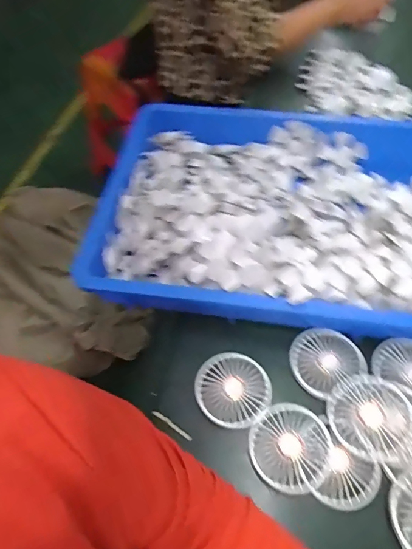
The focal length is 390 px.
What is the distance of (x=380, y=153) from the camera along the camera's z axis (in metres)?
0.68

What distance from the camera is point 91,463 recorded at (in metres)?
0.20

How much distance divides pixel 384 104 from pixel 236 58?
12.29 inches

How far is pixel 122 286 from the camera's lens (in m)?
0.49

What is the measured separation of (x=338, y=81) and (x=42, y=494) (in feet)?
2.94

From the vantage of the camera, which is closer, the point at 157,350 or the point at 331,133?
the point at 331,133

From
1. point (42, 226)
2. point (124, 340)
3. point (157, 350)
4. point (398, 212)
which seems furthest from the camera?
point (42, 226)

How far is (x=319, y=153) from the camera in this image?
66.0 centimetres

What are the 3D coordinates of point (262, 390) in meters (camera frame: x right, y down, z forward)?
(0.069, 0.142, 0.472)

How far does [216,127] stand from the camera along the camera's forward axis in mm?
684

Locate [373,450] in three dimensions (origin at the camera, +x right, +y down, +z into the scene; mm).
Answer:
(178, 188, 414)

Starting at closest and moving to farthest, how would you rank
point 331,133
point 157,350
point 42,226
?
1. point 331,133
2. point 157,350
3. point 42,226

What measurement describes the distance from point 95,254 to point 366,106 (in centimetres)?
58.6

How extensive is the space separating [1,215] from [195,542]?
135.1cm

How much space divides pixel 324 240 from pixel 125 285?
262 millimetres

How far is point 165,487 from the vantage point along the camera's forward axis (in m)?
0.28

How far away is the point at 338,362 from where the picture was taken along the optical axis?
1.597 ft

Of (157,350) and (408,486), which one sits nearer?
(408,486)

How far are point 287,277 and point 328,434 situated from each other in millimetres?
185

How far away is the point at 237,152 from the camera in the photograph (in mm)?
671

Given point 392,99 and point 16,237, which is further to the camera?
point 16,237

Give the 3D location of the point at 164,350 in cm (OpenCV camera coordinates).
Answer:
(-11.8, 21.9, 111.6)

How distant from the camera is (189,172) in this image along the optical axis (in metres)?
0.66
